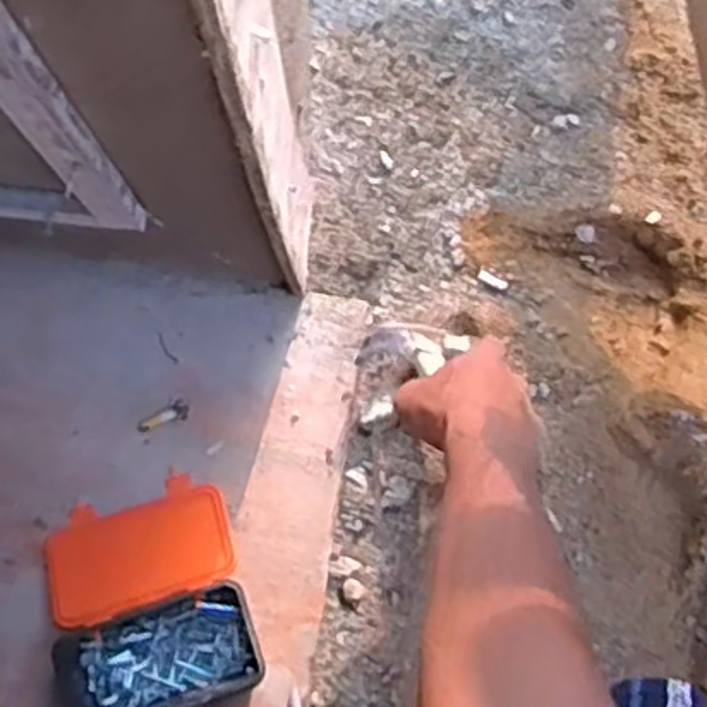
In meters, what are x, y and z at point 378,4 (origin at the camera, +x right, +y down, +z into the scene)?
(0.024, -0.340, 0.924)

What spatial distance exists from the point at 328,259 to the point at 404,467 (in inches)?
7.69

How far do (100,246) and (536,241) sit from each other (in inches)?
15.16

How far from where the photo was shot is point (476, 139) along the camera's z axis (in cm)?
91.6

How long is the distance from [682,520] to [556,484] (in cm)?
10.6

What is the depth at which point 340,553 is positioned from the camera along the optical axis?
826 millimetres

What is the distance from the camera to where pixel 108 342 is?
816 millimetres

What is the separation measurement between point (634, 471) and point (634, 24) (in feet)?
1.440

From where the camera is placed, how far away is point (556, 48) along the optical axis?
930 millimetres

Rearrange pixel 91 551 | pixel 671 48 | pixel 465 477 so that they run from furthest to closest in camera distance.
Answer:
1. pixel 671 48
2. pixel 91 551
3. pixel 465 477

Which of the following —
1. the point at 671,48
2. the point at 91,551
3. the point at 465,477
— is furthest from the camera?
the point at 671,48

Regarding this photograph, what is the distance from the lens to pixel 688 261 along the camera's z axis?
818 millimetres

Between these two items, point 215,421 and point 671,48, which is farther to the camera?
point 671,48

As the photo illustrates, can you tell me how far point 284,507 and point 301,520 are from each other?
1.8 centimetres

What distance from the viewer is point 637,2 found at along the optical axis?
920 mm

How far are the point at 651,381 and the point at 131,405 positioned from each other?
0.427m

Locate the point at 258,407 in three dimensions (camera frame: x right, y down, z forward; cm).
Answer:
(-7.9, 4.4, 81.1)

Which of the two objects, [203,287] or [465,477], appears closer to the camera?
[465,477]

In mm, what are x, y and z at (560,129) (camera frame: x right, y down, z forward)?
(197, -213, 906)

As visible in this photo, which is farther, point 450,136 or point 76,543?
point 450,136

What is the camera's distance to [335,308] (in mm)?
830

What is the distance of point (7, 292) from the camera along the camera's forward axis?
819 millimetres

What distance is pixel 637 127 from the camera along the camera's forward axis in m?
0.887
